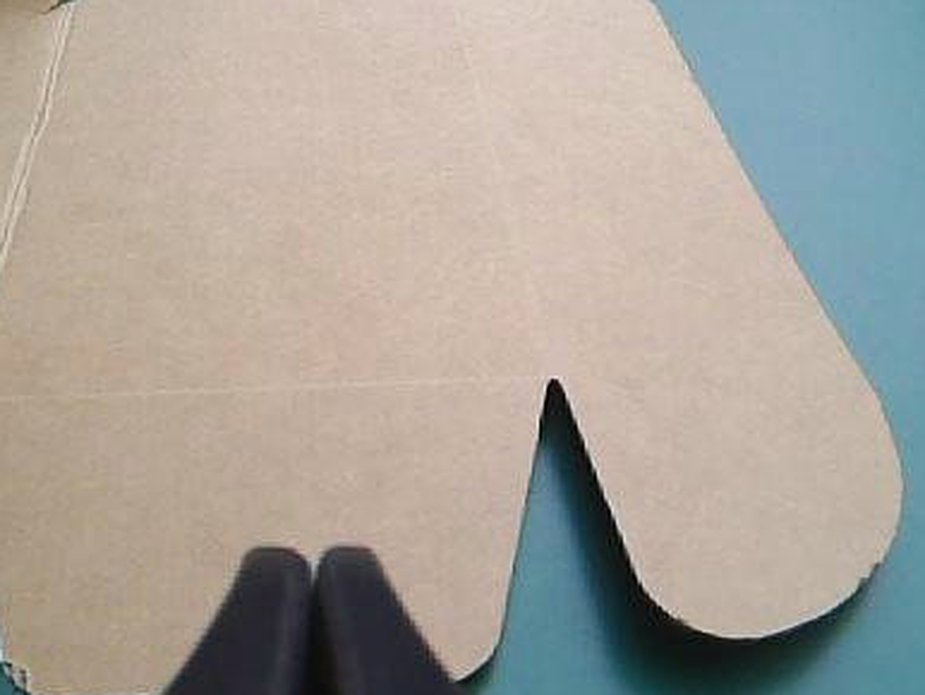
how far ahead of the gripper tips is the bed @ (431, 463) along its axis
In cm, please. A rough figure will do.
The camera can't see the bed from here.
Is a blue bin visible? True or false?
false
Locate the box and estimate the distance from the camera (cm).
(279, 260), 42 centimetres
